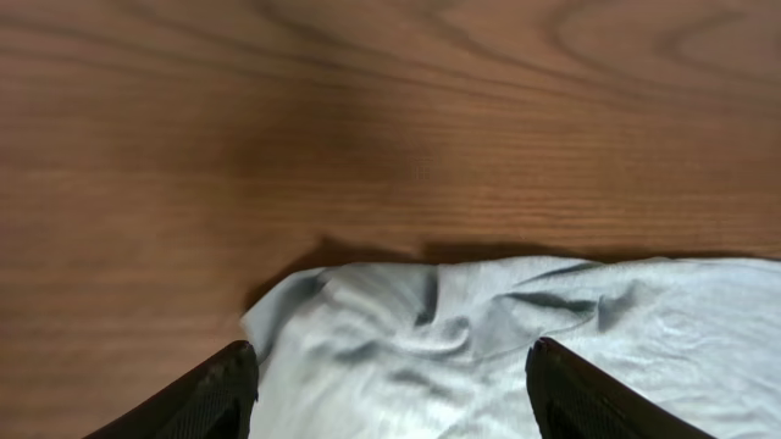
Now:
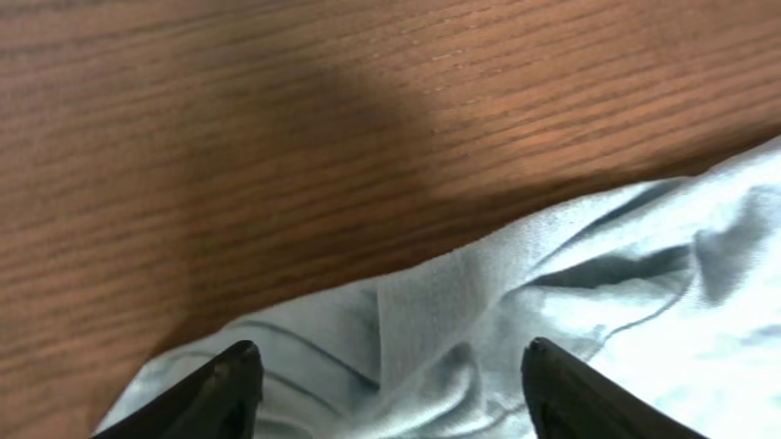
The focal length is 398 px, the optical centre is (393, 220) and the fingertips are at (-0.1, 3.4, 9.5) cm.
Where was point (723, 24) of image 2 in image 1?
[640, 188]
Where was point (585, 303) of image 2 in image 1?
[537, 313]
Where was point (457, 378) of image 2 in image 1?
[461, 333]
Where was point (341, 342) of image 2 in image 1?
[410, 294]
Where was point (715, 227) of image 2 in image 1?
[611, 295]
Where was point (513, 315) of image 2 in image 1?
[496, 309]
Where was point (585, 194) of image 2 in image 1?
[551, 255]
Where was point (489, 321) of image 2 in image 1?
[483, 308]
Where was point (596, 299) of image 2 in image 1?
[543, 312]
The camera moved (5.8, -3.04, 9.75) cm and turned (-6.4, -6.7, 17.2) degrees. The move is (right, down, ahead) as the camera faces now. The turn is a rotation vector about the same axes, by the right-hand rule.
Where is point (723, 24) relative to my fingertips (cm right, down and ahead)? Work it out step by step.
In image 1: (640, 188)
Lens distortion: small
Corrected for the turn = (640, 188) rotated by (6.4, 6.7, -17.2) degrees = (687, 51)
Disparity in x = 687 - 723 = -36 px
Pixels from centre = 687 - 393 = 294 px
Depth = (focal length * move right - pixels from centre * move ahead) / disparity = (398 * 5.8 - 294 * 9.75) / (-36) = (2308.4 - 2866.5) / (-36) = -558.1 / (-36) = 15.5 cm
Right of the camera ≈ 13.0 cm
Down from the camera ≈ -7.8 cm
From the fingertips = (right, down, depth) - fingertips = (13.0, -7.8, 15.5) - (-0.1, 3.4, 9.5) = (13.1, -11.2, 6.0) cm
Is that point where the fingertips would close? no
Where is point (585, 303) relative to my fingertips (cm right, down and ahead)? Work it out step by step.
In image 1: (537, 313)
Lens distortion: small
Corrected for the turn = (537, 313) rotated by (6.4, 6.7, -17.2) degrees = (605, 216)
Disparity in y = 216 - 303 = -87 px
Pixels from centre = 216 - 220 = -4 px
Depth = (focal length * move down - pixels from centre * move ahead) / disparity = (398 * (-3.04) - (-4) * 9.75) / (-87) = (-1209.92 - (-39)) / (-87) = -1170.92 / (-87) = 13.5 cm
Right of the camera = (x - centre x) * depth / focal length = (585 - 393) * 13.5 / 398 = 6.5 cm
Down from the camera = (y - centre y) * depth / focal length = (303 - 220) * 13.5 / 398 = 2.8 cm
From the fingertips = (right, down, depth) - fingertips = (6.5, 2.8, 13.5) - (-0.1, 3.4, 9.5) = (6.6, -0.6, 4.0) cm
Is that point where the fingertips would close? no
